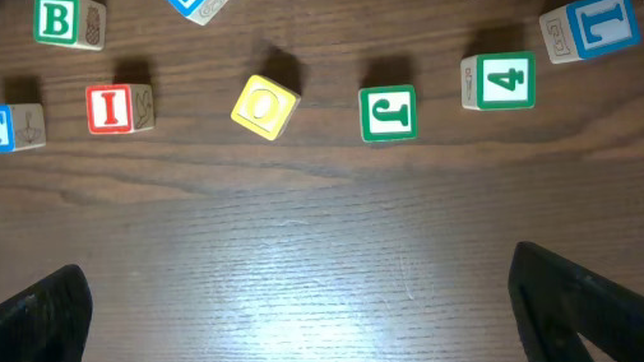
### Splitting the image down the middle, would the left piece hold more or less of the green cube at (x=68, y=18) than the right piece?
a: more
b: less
a

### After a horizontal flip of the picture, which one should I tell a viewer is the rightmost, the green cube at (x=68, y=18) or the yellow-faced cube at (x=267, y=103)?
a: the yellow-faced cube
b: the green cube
b

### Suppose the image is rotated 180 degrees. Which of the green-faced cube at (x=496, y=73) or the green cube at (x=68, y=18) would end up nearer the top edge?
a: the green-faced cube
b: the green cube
a

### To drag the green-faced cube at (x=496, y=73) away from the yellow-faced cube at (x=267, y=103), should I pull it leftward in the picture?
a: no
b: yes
a

